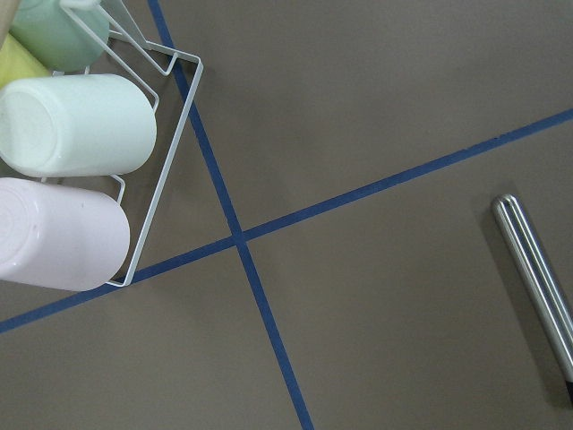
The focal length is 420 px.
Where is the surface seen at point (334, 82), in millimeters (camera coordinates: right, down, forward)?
(47, -132, 409)

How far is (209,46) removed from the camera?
1.354 feet

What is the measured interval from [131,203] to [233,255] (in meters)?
0.11

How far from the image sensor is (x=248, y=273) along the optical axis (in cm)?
39.1

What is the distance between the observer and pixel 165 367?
38.2 centimetres

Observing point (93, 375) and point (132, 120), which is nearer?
point (132, 120)

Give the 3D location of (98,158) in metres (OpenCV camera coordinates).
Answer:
(-0.123, -0.039, 0.271)

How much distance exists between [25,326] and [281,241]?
251 mm

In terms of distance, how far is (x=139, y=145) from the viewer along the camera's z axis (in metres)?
0.30

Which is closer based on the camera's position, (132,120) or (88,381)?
(132,120)

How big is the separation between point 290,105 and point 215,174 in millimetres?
100

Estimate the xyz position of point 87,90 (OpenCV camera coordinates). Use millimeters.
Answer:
(-127, -81, 266)

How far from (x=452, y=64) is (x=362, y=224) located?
18.4 cm

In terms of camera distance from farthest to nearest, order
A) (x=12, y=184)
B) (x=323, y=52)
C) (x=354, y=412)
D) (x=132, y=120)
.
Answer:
(x=323, y=52) → (x=354, y=412) → (x=132, y=120) → (x=12, y=184)

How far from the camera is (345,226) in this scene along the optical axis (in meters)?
0.40

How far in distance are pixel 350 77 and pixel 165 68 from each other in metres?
0.18

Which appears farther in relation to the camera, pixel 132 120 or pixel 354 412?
pixel 354 412

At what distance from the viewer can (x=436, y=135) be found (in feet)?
1.32

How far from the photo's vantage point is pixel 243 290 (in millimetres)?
390

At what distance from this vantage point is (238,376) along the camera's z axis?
1.252ft

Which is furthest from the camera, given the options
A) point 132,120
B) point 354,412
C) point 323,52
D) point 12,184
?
point 323,52

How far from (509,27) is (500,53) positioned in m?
0.03

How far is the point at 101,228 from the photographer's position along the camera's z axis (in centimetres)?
27.8
